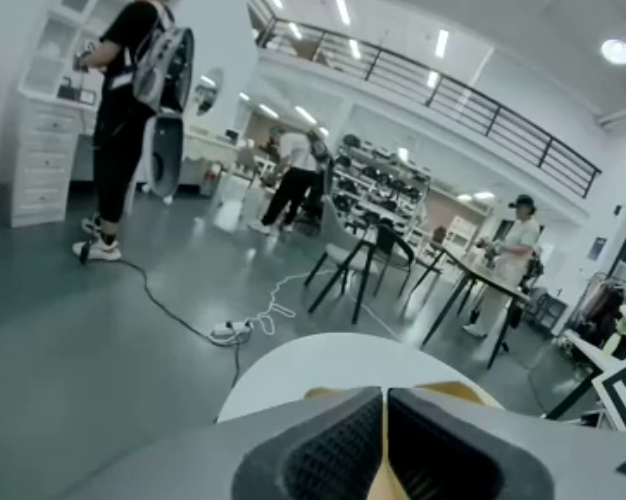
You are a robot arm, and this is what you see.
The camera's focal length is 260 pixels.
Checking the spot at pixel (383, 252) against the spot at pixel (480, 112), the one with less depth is the spot at pixel (383, 252).
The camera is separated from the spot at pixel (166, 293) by 1.45 m.
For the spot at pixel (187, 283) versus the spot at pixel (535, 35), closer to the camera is the spot at pixel (187, 283).
